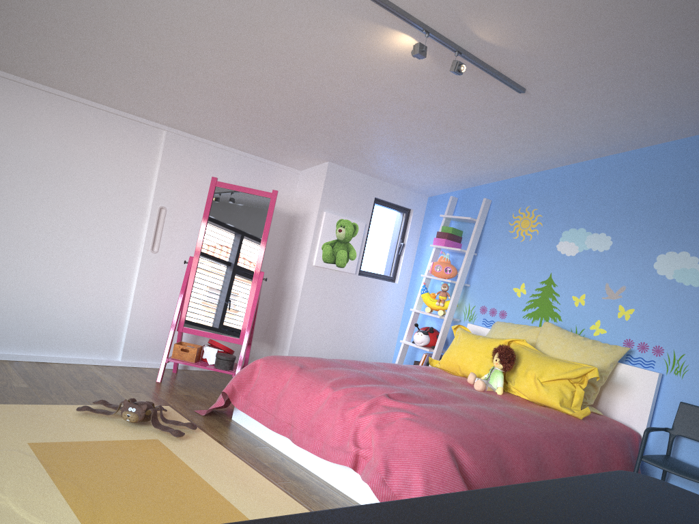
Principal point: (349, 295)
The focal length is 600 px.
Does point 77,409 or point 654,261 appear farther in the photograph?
point 654,261

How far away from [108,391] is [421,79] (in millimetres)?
2623

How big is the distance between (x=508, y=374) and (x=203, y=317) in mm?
2150

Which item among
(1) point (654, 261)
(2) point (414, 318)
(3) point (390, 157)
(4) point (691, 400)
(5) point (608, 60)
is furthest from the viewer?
(2) point (414, 318)

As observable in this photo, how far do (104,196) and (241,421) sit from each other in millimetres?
1853

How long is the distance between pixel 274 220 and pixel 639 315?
2.84m

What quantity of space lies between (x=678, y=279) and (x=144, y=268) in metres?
3.64

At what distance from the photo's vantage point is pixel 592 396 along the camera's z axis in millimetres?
3936

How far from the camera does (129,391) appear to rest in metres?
3.78

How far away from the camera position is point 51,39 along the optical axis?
322 centimetres

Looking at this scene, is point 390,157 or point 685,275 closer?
point 685,275

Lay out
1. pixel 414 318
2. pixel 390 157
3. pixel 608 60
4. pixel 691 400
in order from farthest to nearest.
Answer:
pixel 414 318, pixel 390 157, pixel 691 400, pixel 608 60

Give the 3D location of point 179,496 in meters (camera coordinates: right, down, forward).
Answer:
(-0.68, 0.81, 2.43)

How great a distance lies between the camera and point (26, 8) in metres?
2.94

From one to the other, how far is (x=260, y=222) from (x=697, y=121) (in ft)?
9.55

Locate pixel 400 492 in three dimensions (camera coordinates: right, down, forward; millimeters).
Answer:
(206, 801, 2448)

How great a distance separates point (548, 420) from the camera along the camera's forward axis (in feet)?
11.0

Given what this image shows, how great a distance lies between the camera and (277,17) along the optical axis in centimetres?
289

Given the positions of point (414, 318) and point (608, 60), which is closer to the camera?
point (608, 60)

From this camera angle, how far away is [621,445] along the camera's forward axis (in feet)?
11.8

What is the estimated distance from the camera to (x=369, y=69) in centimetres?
333

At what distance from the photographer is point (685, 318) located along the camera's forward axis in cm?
383

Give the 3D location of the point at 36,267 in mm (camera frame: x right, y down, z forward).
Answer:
(-2042, -184, 3944)
